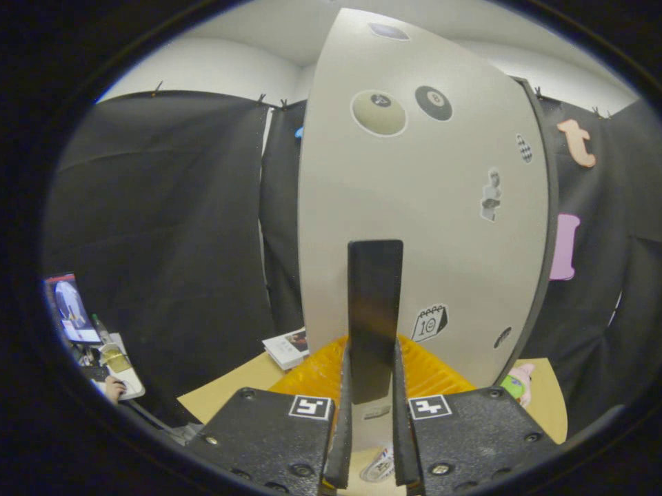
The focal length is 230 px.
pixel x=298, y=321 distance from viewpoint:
111.7 cm
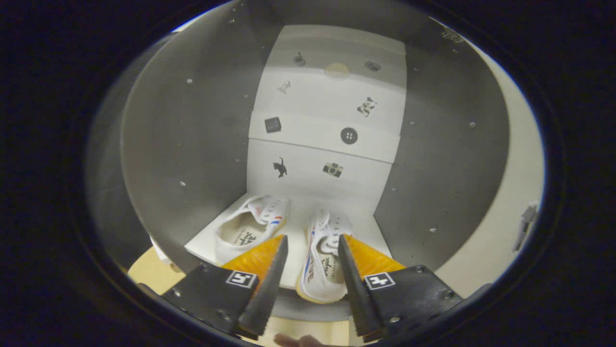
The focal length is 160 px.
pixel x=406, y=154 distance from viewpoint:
27.9 cm
